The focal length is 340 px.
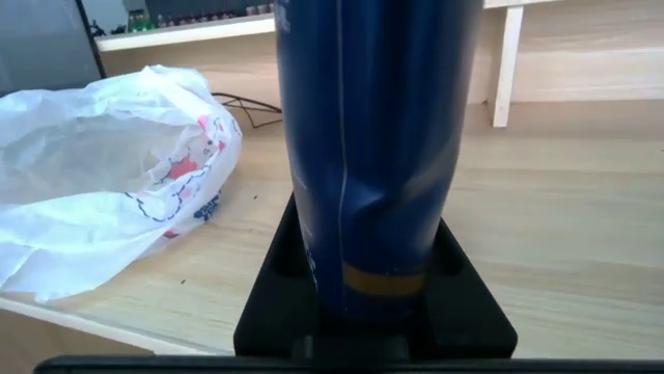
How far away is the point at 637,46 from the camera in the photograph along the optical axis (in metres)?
0.42

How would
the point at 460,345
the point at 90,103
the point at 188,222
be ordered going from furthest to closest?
1. the point at 90,103
2. the point at 188,222
3. the point at 460,345

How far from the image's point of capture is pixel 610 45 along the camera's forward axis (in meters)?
0.42

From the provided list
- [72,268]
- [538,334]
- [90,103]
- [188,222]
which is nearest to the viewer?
[538,334]

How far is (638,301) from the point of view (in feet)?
0.74

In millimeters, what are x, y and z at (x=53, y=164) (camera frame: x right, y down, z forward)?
(-352, -31, 426)

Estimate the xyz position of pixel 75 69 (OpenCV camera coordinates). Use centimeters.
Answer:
(-46.0, -21.7, 60.4)

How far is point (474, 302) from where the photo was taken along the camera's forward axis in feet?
0.24

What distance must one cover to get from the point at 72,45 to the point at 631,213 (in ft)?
2.73

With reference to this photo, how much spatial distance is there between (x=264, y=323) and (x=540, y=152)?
0.43m

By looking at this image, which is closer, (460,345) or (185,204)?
(460,345)

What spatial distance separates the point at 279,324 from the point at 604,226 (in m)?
0.33

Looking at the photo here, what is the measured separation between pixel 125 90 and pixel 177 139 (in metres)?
0.09

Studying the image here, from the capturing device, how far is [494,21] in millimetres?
433

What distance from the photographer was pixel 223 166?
375 millimetres

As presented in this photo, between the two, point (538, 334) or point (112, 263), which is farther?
point (112, 263)

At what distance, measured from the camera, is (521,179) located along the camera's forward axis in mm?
358

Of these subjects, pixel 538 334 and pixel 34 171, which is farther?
pixel 34 171

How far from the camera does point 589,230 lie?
285 millimetres

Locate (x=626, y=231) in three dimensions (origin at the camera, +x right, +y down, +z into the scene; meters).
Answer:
(0.251, 0.036, 0.278)

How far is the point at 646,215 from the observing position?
0.29 meters

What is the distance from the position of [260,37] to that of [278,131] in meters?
0.17

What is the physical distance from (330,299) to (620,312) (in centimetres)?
25.2
